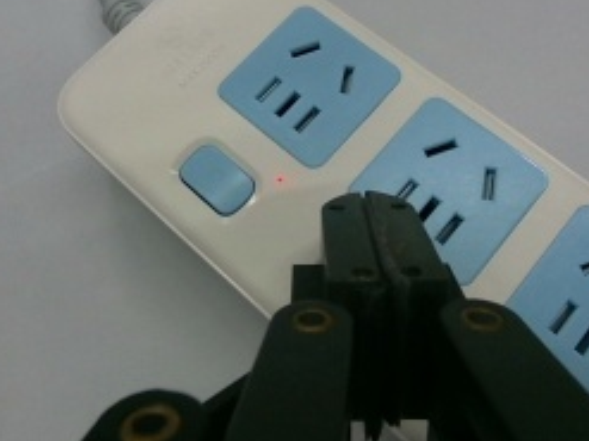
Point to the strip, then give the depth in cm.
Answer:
(163, 67), 13.2 cm

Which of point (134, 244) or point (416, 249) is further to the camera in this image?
point (134, 244)

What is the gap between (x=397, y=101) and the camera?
12.2 cm

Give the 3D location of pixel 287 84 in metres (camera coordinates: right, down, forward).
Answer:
(-0.002, -0.034, 0.127)

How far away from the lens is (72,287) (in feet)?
0.490

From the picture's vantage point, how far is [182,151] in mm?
125

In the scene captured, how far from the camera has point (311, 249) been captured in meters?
0.114

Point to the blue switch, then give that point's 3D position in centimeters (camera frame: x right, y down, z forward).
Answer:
(218,177), at (-1.8, -1.0, 12.2)

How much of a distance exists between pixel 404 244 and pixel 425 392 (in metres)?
0.023

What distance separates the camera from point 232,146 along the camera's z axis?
0.124 metres

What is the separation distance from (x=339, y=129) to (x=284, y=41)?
28 mm

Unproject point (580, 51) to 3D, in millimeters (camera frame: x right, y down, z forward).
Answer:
(89, -53, 153)

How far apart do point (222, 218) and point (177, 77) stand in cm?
4.0

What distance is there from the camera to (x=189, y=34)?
13.4cm

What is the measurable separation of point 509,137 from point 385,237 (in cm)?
5.2

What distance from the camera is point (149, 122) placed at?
12.8 centimetres

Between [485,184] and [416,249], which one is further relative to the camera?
[485,184]

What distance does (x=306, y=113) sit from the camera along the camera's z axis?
0.406 ft

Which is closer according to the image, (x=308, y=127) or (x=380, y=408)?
(x=380, y=408)

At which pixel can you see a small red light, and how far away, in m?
[280,177], 0.120 m
